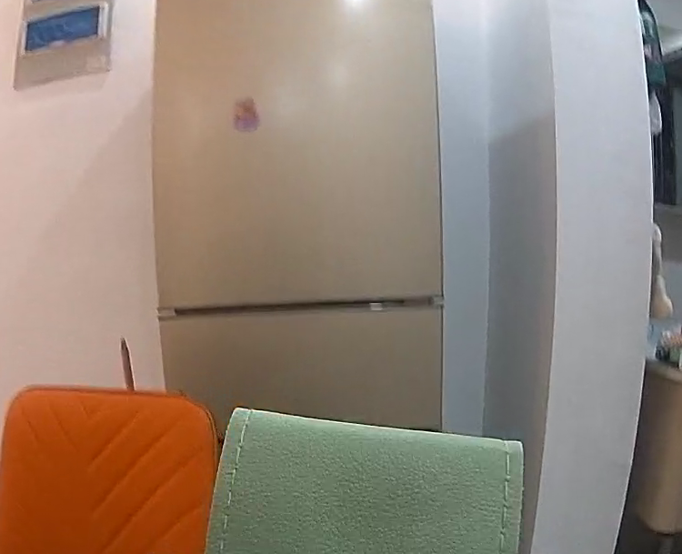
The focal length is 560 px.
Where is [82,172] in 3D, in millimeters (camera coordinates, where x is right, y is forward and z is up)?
(-726, 1467, 333)

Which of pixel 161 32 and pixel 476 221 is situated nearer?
pixel 161 32

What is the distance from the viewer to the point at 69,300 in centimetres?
148.1

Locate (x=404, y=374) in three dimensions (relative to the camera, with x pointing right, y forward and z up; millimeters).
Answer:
(116, 1006, -176)

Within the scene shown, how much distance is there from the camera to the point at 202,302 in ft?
3.227

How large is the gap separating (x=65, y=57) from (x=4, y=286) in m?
0.706

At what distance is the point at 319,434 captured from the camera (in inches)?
4.84

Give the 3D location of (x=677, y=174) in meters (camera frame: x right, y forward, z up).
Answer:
(1.005, 1.472, 0.373)

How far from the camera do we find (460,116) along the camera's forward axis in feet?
4.981

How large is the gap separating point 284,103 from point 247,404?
552mm

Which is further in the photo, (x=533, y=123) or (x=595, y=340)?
(x=533, y=123)

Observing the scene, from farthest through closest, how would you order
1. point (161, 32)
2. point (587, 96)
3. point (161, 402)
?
1. point (587, 96)
2. point (161, 32)
3. point (161, 402)

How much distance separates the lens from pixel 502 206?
1414 millimetres

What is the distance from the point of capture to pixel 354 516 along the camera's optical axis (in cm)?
11.1

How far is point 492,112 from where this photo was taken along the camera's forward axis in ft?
4.843

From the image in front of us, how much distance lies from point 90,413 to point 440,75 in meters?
1.296

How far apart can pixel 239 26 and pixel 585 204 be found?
75.7 centimetres

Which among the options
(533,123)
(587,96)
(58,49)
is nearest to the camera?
(587,96)

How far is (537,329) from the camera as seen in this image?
1179mm

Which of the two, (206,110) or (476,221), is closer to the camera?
(206,110)

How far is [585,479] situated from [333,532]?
1.198m

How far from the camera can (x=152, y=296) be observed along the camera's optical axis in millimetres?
1491

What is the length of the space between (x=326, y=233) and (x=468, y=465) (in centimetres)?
88.1
